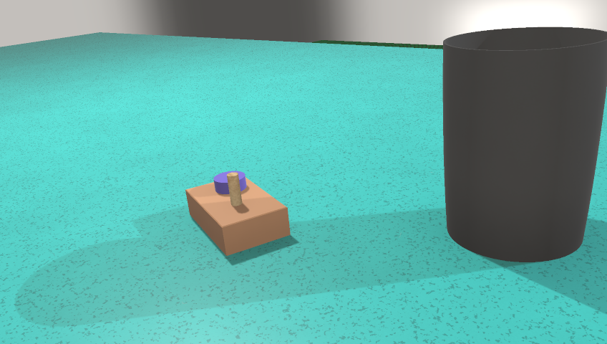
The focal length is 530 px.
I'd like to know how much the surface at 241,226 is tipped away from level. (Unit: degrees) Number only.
89
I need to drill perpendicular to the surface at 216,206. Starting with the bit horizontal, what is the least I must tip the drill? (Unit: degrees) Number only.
90
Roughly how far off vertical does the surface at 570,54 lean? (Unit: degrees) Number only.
0
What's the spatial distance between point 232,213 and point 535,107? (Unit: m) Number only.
0.17
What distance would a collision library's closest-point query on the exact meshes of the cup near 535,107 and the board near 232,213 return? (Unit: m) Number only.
0.09
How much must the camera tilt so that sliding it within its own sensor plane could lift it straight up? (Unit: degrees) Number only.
21
